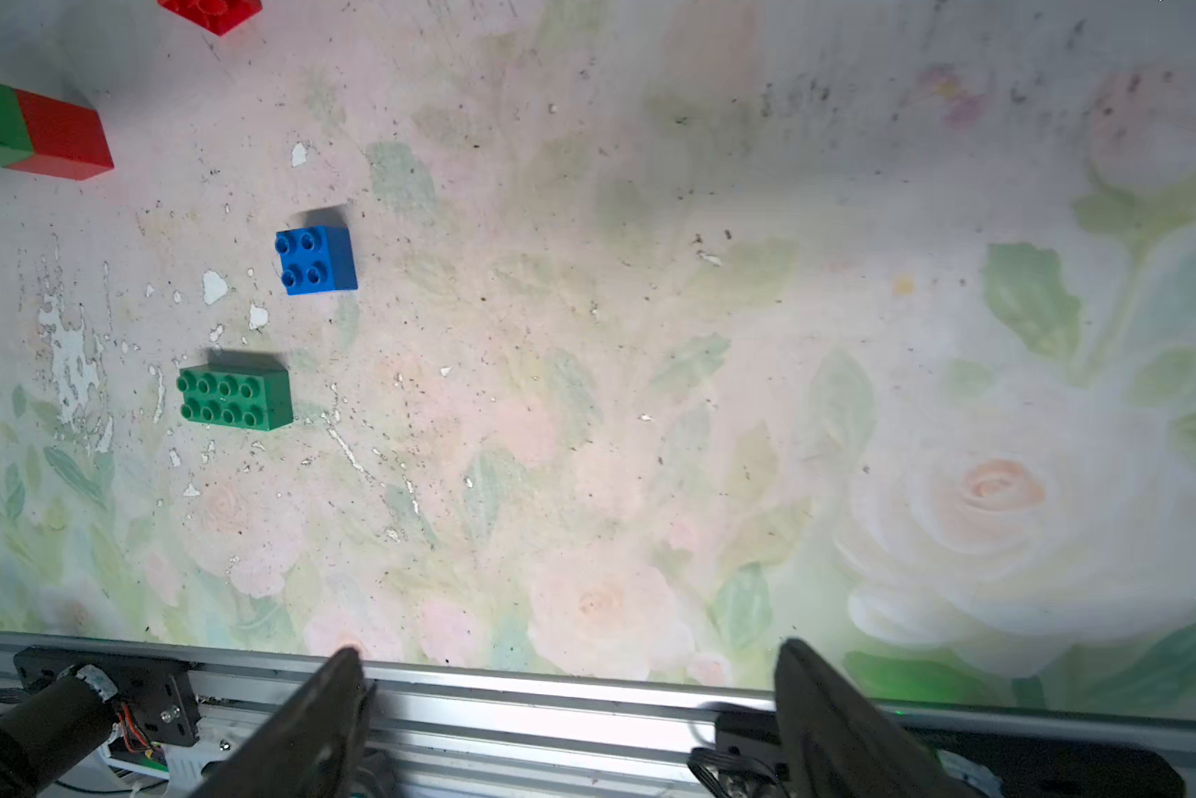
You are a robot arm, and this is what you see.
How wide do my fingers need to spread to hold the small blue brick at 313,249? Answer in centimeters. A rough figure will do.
4 centimeters

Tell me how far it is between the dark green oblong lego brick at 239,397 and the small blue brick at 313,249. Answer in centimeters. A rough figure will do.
10 centimeters

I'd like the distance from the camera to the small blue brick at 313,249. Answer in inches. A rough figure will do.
10 inches

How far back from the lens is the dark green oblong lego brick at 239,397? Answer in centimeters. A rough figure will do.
29 centimeters

